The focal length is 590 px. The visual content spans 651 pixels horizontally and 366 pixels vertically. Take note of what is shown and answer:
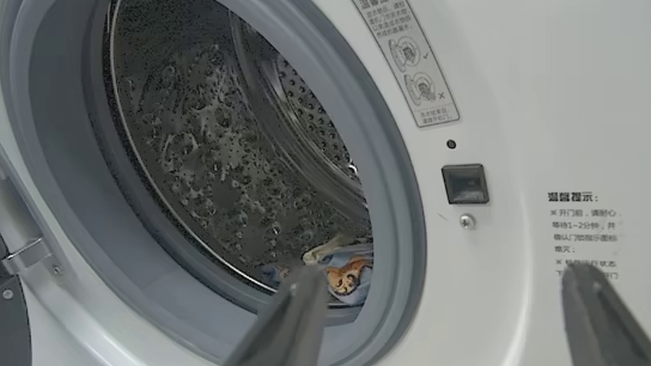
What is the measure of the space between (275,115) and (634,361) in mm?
725

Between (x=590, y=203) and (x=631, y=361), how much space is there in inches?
7.62

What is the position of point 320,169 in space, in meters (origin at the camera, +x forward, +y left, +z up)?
(0.809, 0.006, 0.018)

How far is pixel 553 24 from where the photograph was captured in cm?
22.6

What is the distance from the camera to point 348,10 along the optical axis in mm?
297

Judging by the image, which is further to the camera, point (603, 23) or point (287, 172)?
point (287, 172)

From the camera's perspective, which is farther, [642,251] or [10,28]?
[10,28]

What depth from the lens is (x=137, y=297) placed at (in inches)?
21.04

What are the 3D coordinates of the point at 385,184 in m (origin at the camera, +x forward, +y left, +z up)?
(0.329, -0.034, -0.001)

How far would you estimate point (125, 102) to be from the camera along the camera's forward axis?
564 mm

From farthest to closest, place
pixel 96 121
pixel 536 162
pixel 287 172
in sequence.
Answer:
1. pixel 287 172
2. pixel 96 121
3. pixel 536 162

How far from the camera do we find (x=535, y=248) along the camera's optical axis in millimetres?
276

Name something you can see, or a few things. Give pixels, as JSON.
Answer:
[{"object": "steel drum", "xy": [202, 120]}]

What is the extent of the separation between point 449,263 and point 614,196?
11.7 centimetres

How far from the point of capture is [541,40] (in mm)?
232

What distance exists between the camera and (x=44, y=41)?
1.487ft

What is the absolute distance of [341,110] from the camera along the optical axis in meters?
0.321

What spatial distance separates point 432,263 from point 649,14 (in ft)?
0.613
